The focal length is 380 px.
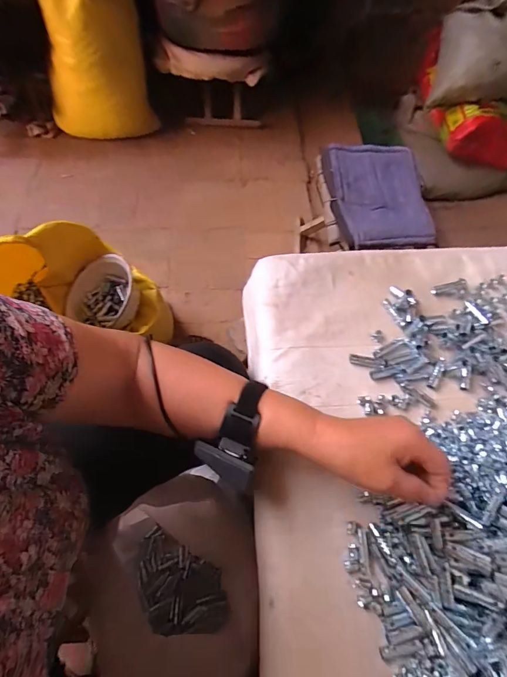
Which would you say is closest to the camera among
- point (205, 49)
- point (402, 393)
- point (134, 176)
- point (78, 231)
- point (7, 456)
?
point (7, 456)

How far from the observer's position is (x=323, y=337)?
19.98 inches

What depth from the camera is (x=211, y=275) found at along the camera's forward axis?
1.23 meters

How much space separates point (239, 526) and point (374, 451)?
1.504 feet

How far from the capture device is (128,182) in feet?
4.46

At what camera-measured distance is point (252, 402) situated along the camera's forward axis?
369 millimetres

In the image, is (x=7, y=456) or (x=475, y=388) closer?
(x=7, y=456)

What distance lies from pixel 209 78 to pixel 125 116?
1.013ft

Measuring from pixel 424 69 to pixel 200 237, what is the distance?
141.6 centimetres

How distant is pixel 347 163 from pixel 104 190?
2.845 ft

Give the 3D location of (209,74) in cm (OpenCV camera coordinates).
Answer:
(-14.4, -86.6, 124.7)

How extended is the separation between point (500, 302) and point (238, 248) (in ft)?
2.78

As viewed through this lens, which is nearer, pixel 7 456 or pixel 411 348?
pixel 7 456

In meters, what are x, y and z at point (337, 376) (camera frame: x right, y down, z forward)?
(0.107, 0.048, 0.483)

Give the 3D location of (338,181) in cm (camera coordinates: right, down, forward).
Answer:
(21.9, -40.4, 97.6)

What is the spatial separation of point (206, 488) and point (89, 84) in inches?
47.49

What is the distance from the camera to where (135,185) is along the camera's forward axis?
53.54 inches

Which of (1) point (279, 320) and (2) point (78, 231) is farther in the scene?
(2) point (78, 231)

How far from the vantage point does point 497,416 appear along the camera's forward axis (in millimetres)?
461

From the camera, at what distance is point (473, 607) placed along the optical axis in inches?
14.86

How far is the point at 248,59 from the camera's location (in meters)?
1.26

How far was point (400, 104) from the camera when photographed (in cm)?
187.9

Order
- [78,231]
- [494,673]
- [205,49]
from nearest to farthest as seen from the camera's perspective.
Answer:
[494,673] < [78,231] < [205,49]
